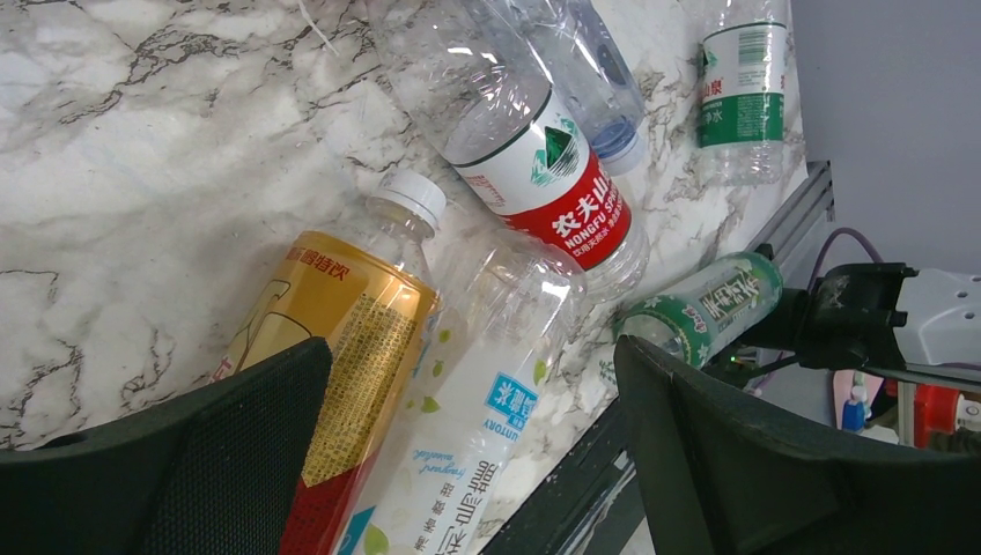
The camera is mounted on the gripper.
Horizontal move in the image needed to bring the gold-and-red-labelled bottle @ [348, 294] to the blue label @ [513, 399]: right.
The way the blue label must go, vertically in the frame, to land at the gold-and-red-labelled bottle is up.
